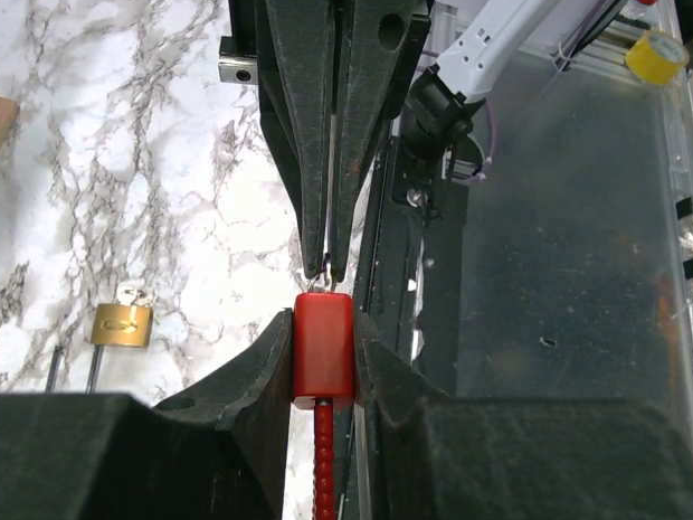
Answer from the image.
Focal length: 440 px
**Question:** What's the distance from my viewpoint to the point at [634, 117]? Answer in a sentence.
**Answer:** The distance from the camera to the point at [634, 117] is 79.2 cm.

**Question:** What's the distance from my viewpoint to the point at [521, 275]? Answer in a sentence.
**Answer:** The distance from the camera to the point at [521, 275] is 62.8 cm.

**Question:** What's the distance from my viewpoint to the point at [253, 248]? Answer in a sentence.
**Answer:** The distance from the camera to the point at [253, 248] is 55.5 cm.

